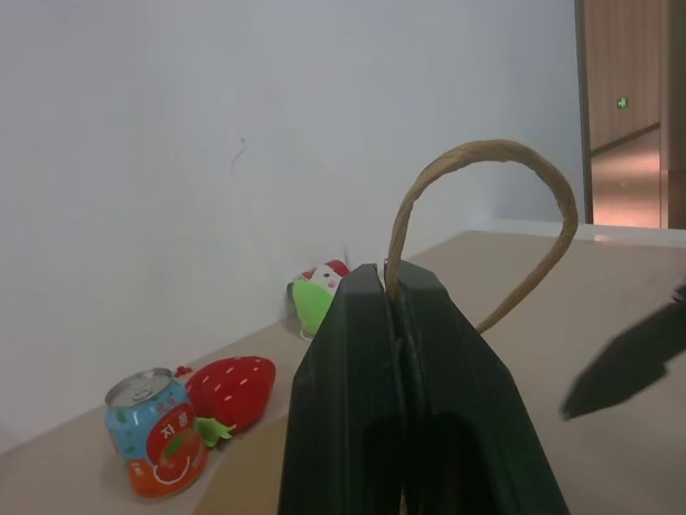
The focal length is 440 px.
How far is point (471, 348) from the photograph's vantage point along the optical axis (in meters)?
0.067

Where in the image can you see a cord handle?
(489, 209)

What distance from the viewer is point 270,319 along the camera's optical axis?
63.8 centimetres

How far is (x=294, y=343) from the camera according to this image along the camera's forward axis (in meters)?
0.574

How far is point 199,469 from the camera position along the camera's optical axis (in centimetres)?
36.9

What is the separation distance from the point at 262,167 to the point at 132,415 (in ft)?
1.232

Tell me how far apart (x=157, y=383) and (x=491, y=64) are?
0.854 metres

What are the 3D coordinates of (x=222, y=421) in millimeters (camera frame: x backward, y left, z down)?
(-393, 108, 147)

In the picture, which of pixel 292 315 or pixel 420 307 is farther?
pixel 292 315

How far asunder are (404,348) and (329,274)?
52.6 centimetres

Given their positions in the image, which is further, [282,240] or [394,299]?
[282,240]

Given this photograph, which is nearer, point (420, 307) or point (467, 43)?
point (420, 307)

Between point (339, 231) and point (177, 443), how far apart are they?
0.419m

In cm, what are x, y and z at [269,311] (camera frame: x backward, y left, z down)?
(-63.6, 10.7, 7.8)

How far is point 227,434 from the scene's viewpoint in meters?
0.391

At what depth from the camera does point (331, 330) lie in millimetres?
72

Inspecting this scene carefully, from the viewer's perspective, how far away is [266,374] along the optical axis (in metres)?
0.441

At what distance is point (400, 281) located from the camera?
0.081 metres
